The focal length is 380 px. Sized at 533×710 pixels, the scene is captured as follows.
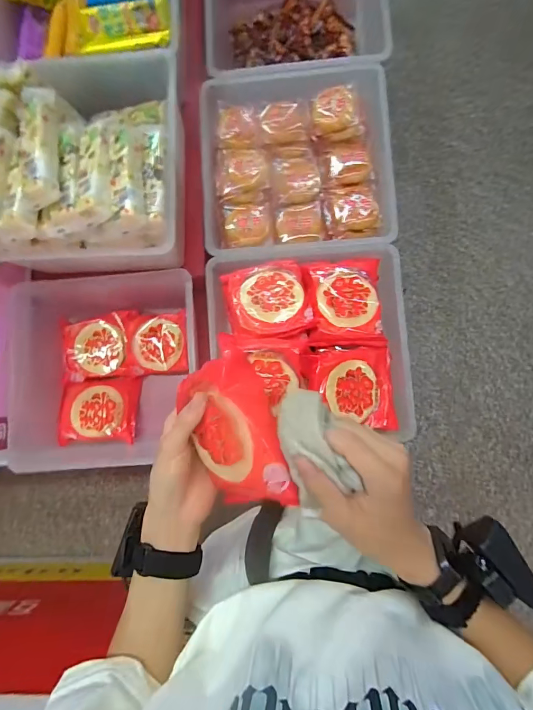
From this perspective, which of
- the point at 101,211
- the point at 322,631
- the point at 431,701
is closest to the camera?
the point at 431,701

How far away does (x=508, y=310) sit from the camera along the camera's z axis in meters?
1.45

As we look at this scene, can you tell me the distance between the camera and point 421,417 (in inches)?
55.38

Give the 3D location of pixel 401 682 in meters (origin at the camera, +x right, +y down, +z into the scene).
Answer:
(0.091, 0.221, 0.257)

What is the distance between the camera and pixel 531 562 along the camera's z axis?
4.493 feet

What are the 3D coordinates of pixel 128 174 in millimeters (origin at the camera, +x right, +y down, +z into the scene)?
(-172, -227, 478)

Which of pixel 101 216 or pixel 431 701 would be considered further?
pixel 101 216

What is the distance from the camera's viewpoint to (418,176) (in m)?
1.45

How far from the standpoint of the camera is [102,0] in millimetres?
576

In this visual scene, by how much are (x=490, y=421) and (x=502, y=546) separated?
4.187 feet

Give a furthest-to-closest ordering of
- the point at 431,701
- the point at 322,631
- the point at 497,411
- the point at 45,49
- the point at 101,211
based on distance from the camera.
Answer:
the point at 497,411, the point at 45,49, the point at 101,211, the point at 322,631, the point at 431,701

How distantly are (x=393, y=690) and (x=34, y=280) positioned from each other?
2.388ft

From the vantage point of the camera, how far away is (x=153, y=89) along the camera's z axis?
61.9cm

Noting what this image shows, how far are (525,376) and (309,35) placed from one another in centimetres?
129.8

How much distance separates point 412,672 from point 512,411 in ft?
4.55

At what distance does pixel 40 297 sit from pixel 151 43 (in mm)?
439

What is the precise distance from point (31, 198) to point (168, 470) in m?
0.37

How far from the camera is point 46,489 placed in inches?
57.00

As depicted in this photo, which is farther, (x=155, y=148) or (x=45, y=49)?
(x=45, y=49)

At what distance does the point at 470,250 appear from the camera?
145.1 centimetres

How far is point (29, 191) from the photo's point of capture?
0.46 metres

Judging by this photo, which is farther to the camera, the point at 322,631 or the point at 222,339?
the point at 222,339

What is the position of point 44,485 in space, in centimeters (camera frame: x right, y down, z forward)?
(-84.1, 49.5, 144.5)
